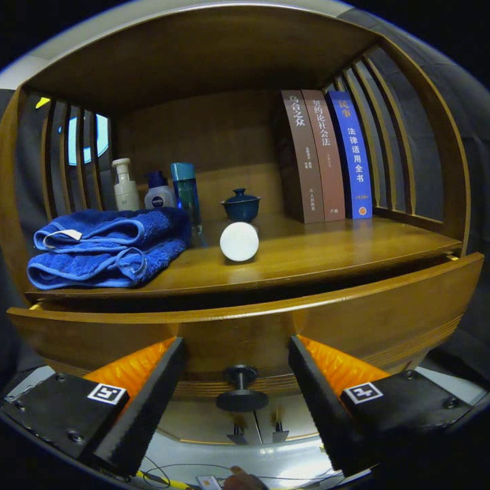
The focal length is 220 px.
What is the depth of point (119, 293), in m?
0.171
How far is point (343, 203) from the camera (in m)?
0.320
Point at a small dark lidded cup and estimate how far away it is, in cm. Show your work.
Pixel: (240, 205)
Opposite edges: (227, 198), (257, 216)
Apparent size = sqrt((257 - 227)**2 + (216 - 198)**2) = 35 px
Physical size ~ 6.3 cm
Depth = focal length * physical size / apparent size = 220 * 6.3 / 35 = 39.6 cm
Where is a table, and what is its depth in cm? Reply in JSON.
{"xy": [342, 252], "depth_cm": 19.6}
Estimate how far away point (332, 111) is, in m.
0.263
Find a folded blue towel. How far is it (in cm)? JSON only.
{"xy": [104, 249], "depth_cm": 18.3}
